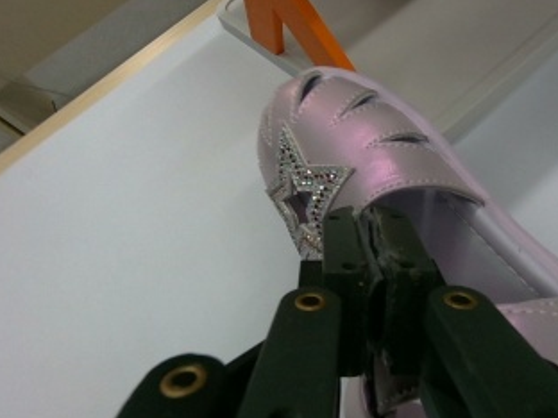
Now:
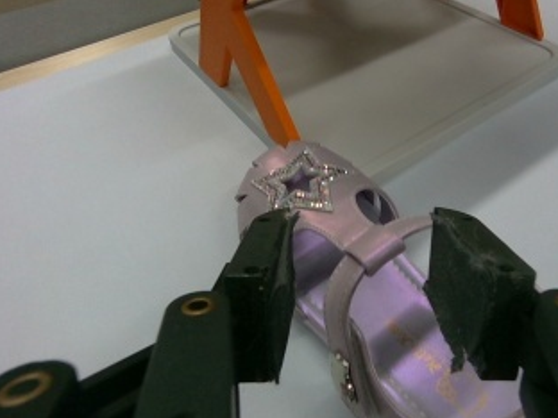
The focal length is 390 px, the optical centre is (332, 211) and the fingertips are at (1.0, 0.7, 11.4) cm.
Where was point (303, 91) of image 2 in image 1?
[365, 37]
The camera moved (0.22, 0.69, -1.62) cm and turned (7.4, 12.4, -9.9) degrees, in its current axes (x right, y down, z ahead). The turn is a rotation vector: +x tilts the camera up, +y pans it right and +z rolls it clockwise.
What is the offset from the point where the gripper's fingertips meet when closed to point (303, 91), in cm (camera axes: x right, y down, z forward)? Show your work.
Same point in image 1: (365, 37)
Lens distortion: small
Without the rotation = (365, 37) rotated by (-7.4, -12.4, 9.9) degrees = (305, 95)
Shift in y = 95 - 91 = 4 px, too small to triangulate
Depth by eye ≈ 28.9 cm
Right of the camera = (x - centre x) · depth / focal length = (303 - 332) · 28.9 / 390 = -2.1 cm
Down from the camera = (y - centre y) · depth / focal length = (91 - 211) · 28.9 / 390 = -8.9 cm
From the fingertips = (right, down, depth) - fingertips = (-2.1, -8.9, 28.9) - (1.0, 0.7, 11.4) = (-3.1, -9.6, 17.5) cm
Would closing now pinch that exact spot? no
